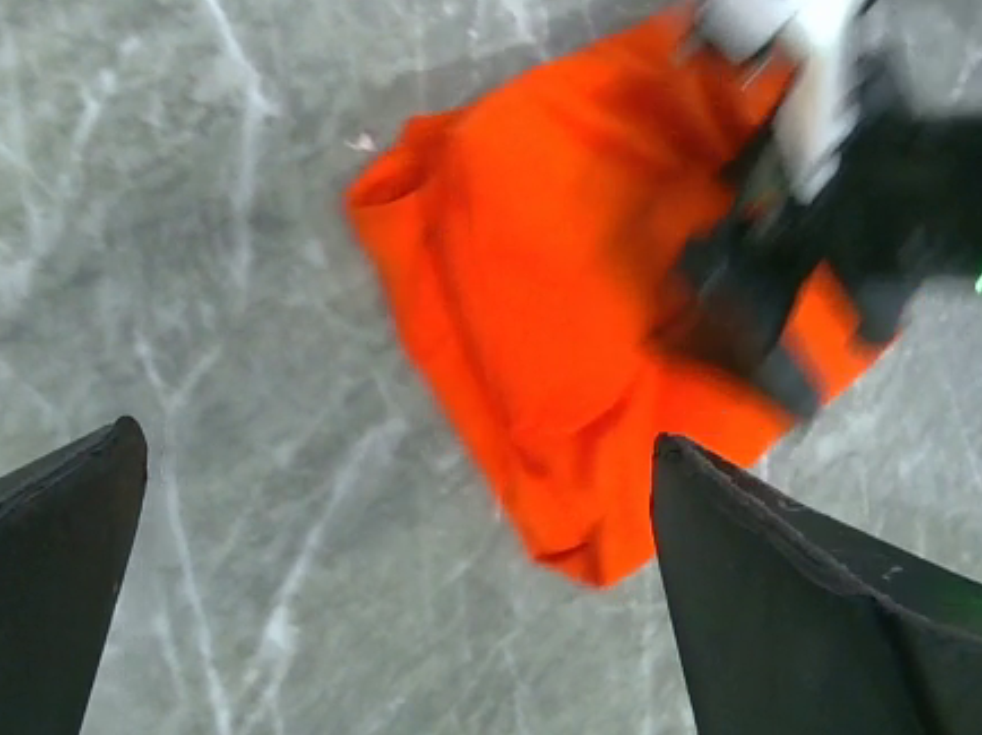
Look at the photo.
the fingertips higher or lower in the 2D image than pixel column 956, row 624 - higher
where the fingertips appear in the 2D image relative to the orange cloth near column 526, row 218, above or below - below
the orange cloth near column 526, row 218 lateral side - right
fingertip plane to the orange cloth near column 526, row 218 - 175 mm
